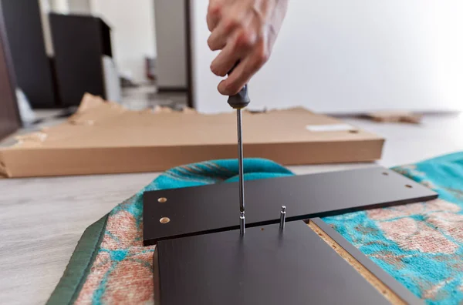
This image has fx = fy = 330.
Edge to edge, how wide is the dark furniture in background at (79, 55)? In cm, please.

Approx. 38.5 centimetres.

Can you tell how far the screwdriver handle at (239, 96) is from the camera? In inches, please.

Approx. 16.6 inches.

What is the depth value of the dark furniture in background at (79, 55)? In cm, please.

Approx. 223.1 centimetres.

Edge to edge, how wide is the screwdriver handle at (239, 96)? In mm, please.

Approx. 26 millimetres.

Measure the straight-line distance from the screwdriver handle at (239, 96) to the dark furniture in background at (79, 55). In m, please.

Approx. 2.163 metres.

